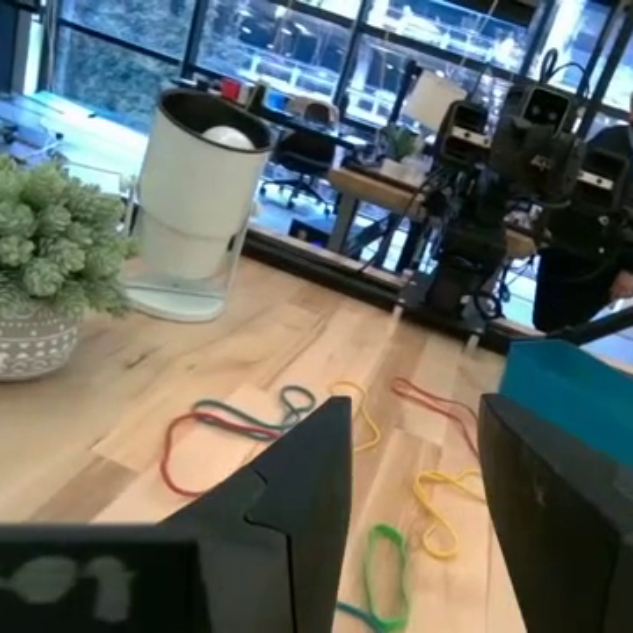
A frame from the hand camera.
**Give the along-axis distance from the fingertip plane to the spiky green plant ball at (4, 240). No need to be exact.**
Still 9 inches.

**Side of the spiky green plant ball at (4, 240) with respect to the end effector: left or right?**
Pretty sure it's left.

